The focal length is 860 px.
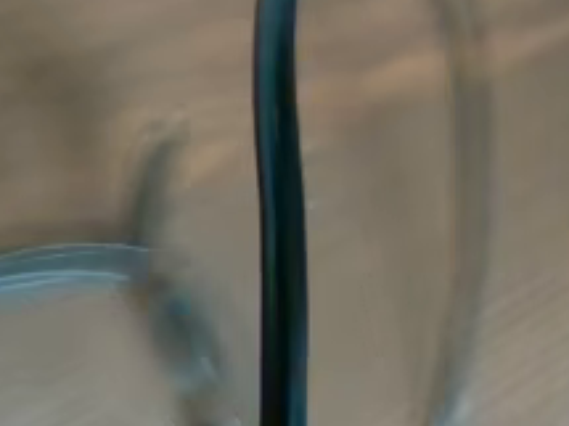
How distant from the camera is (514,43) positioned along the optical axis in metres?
0.347

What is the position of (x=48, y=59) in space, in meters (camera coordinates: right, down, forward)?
(-0.071, -0.046, 0.262)

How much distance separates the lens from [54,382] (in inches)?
9.62

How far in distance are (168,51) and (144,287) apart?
0.077m

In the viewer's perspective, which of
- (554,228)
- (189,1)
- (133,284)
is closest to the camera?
(133,284)

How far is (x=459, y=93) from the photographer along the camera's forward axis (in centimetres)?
33.0

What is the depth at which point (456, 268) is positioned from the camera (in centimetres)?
31.4

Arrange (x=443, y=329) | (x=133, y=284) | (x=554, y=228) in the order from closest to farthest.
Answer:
(x=133, y=284) < (x=443, y=329) < (x=554, y=228)

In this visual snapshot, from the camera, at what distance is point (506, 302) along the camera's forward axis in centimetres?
32.1

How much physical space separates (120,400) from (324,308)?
75 mm

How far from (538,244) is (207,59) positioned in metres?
0.147

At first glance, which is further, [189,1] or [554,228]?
[554,228]

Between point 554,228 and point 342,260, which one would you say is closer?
point 342,260

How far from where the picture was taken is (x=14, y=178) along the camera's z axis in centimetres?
25.0

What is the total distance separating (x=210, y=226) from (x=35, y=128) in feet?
0.200

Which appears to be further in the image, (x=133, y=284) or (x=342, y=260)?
(x=342, y=260)

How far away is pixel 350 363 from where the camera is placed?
0.288m

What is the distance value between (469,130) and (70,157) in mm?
152

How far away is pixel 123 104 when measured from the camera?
270mm

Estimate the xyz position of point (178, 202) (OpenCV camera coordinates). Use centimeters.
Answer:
(-3.3, -0.3, 27.2)

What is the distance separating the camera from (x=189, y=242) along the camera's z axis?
0.271 m

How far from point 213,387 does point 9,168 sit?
90mm

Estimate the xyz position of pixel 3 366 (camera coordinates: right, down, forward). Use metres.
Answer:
(-0.079, 0.043, 0.239)
